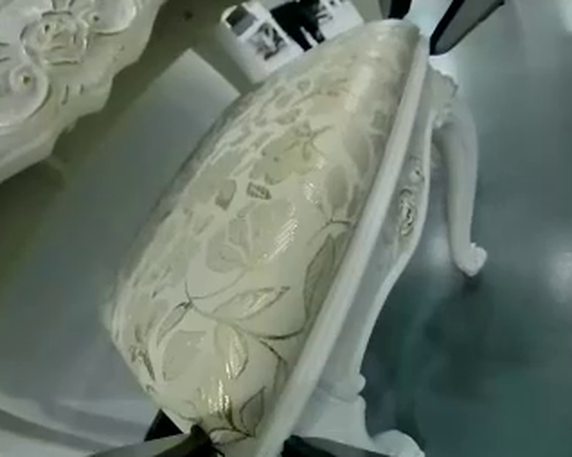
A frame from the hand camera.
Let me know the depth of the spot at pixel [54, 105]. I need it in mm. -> It's about 121 mm away.
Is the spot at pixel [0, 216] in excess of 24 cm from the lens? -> Yes
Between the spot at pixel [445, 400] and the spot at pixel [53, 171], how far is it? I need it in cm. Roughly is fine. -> 76 cm or so.
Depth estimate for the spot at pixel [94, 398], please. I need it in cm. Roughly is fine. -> 41 cm.
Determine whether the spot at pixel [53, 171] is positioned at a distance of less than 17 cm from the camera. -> No
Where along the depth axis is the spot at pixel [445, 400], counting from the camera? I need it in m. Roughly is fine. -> 0.34 m, roughly.
